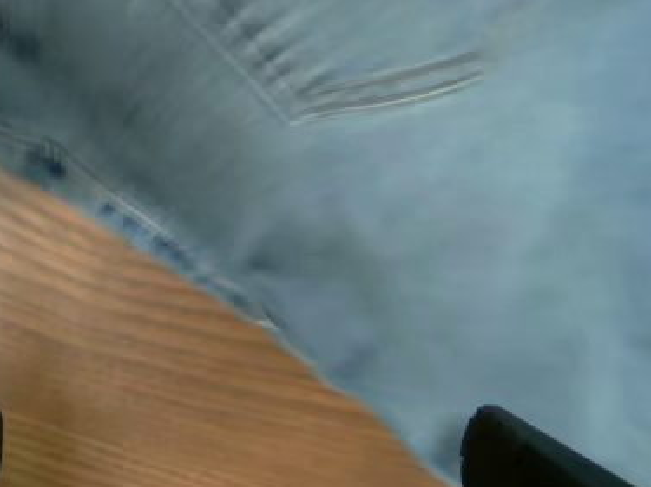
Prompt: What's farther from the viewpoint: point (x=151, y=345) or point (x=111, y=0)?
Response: Point (x=151, y=345)

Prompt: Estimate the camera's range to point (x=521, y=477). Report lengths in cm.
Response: 9 cm

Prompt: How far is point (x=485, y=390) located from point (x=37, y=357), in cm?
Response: 25 cm

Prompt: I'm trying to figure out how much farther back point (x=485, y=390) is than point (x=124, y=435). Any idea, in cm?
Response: 9 cm

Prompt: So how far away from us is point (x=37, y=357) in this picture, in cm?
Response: 21 cm

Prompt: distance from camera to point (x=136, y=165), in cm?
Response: 19 cm

